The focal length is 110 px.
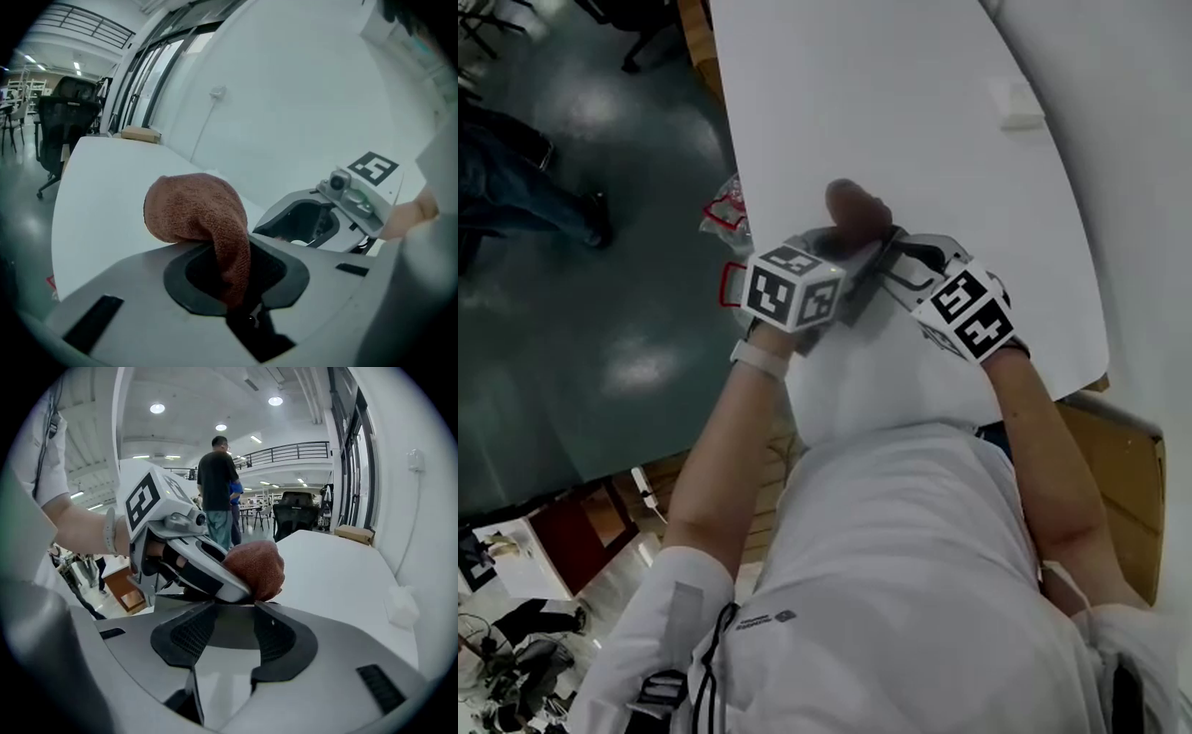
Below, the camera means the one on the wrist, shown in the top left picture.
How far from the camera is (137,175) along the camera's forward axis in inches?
12.39

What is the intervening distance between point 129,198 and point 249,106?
2.273 ft

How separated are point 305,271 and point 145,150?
29.81 inches

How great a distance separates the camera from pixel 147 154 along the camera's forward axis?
49.9cm

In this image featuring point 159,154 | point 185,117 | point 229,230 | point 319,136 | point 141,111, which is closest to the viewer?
point 229,230

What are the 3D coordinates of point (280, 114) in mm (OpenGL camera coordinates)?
(276, 368, -502)

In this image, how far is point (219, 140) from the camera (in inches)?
25.84

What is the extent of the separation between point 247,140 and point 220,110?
281mm

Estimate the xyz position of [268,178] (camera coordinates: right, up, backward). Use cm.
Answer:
(20.8, 2.7, -56.8)

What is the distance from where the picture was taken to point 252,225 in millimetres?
368

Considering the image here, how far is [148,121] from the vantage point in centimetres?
130.1

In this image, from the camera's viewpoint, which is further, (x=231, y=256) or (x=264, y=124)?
(x=264, y=124)

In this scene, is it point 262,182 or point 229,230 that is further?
point 262,182

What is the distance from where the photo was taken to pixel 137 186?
0.271m

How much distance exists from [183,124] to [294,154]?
0.764 m

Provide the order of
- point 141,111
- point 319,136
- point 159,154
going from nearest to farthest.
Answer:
point 319,136 → point 159,154 → point 141,111

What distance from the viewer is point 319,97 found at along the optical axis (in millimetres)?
401

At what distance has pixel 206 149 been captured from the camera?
69.6 centimetres

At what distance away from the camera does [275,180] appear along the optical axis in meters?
0.554

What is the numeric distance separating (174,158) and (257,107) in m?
0.580

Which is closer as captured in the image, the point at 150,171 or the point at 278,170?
the point at 150,171

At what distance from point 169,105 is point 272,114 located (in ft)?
4.401

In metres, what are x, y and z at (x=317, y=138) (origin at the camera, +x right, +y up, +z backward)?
(0.455, 0.227, -0.451)
